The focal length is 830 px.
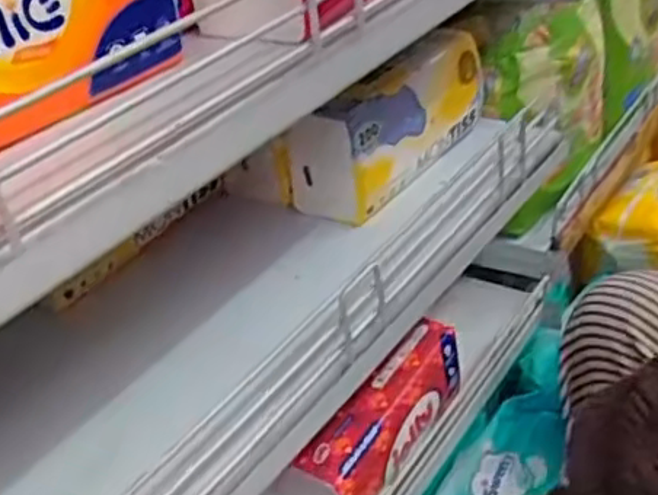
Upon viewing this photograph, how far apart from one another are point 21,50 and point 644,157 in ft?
3.151

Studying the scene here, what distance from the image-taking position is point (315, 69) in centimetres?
42.4

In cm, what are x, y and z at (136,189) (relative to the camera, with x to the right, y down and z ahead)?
(-8.2, -2.5, 35.3)

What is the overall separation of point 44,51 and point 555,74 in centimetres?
54.3

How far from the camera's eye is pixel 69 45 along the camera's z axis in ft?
1.262

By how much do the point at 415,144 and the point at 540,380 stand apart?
339mm

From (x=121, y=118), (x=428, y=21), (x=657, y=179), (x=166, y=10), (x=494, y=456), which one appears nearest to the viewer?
(x=121, y=118)

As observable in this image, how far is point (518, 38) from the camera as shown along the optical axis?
806 mm

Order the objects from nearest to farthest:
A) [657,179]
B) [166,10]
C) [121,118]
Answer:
[121,118]
[166,10]
[657,179]

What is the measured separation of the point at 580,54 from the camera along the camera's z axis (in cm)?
82.8

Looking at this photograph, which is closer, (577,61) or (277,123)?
(277,123)

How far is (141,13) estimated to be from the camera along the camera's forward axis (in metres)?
0.413

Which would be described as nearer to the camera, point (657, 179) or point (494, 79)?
point (494, 79)

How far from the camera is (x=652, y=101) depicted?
1.108m

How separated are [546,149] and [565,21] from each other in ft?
0.582

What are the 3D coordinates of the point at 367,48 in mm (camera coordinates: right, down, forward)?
(22, -111, 461)

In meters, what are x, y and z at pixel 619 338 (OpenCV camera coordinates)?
(0.235, 0.073, 0.673)

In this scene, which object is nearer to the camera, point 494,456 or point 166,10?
point 166,10

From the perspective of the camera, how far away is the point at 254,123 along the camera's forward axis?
1.310 ft

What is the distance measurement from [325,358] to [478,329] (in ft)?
1.242

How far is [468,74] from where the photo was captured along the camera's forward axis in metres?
0.730

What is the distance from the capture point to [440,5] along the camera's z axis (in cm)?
52.6

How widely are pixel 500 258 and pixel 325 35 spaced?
1.663ft
